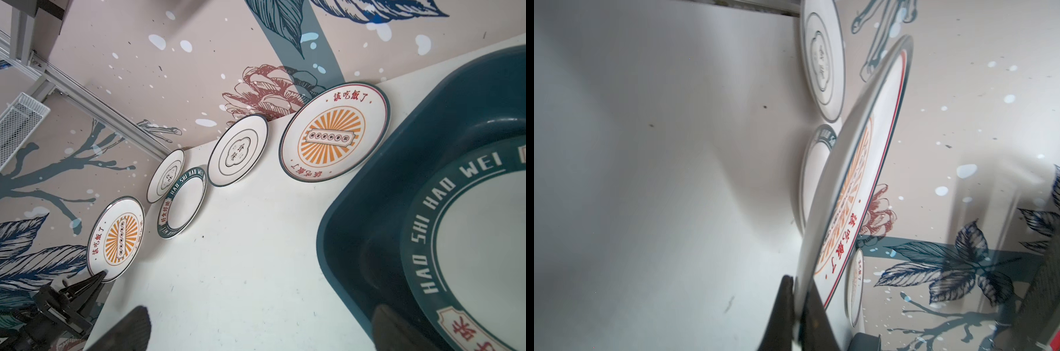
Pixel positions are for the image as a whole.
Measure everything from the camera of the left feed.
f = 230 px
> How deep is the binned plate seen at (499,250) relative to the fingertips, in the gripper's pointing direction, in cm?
approximately 7.1 cm
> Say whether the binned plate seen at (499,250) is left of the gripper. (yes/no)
no
